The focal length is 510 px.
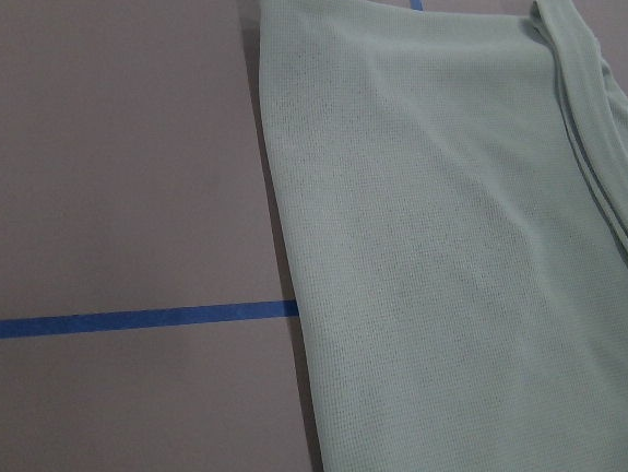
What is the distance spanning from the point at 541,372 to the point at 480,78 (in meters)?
0.229

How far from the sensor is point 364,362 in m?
0.307

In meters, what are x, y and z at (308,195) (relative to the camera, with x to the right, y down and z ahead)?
(-0.004, -0.027, 0.336)

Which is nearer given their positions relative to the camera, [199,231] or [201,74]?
[199,231]

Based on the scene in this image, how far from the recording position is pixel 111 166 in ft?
1.025

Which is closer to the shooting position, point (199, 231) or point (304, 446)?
point (304, 446)

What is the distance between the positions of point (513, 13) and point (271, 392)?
377mm

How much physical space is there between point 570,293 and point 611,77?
0.699 feet

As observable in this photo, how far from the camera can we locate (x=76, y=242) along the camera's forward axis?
0.293 meters

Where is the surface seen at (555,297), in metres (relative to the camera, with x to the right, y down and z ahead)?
(0.168, 0.043, 0.357)

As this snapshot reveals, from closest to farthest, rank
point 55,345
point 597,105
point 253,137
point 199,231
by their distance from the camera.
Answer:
1. point 55,345
2. point 199,231
3. point 253,137
4. point 597,105

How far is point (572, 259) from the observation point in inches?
14.58

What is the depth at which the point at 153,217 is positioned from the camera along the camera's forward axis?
12.13 inches

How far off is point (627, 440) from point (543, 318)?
0.310 ft

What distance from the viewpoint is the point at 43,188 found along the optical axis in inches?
11.74

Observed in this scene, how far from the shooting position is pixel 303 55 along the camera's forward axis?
14.67 inches

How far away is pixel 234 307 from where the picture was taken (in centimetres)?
30.3

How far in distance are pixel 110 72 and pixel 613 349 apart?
0.389 m

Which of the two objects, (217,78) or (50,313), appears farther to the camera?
(217,78)

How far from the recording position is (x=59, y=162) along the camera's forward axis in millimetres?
305

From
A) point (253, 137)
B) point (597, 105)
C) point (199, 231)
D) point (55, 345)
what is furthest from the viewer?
point (597, 105)

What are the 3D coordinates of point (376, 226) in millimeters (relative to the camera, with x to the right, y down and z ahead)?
(42, -6, 340)

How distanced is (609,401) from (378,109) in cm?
25.5
